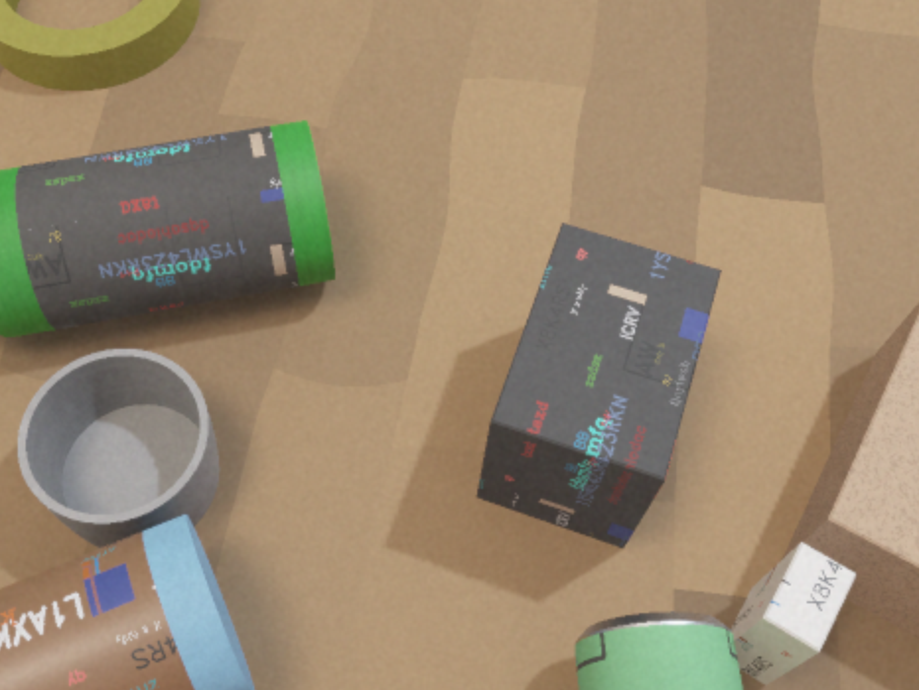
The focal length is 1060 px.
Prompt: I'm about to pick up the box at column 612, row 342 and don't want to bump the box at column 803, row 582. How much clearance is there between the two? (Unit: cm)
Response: 5cm.

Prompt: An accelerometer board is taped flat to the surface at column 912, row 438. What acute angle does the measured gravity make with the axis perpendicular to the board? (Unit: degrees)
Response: 0°.

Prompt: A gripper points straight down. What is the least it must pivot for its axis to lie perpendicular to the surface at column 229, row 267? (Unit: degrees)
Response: 72°.

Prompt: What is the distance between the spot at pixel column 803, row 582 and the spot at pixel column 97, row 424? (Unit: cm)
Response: 27cm.

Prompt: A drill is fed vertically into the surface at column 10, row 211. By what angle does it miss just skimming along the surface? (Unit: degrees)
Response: 82°.

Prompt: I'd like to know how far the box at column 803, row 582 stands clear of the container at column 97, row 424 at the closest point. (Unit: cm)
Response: 19cm.

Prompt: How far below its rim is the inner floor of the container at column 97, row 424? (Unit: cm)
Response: 4cm.

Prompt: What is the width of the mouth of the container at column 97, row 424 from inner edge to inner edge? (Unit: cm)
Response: 6cm.

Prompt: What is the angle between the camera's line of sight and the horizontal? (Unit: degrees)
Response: 62°.

